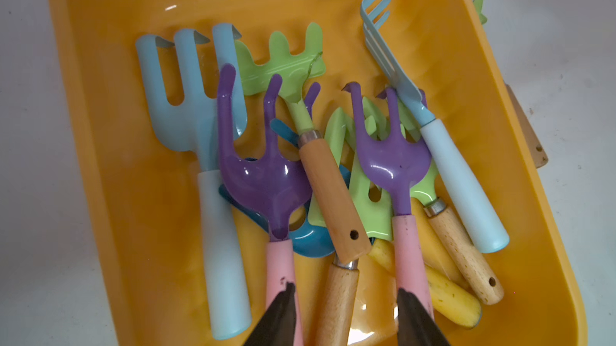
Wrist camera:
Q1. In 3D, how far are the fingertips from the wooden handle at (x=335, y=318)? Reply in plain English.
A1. About 10.3 centimetres.

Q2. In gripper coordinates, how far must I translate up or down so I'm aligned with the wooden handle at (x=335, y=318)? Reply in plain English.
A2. You'd move 8.7 centimetres down.

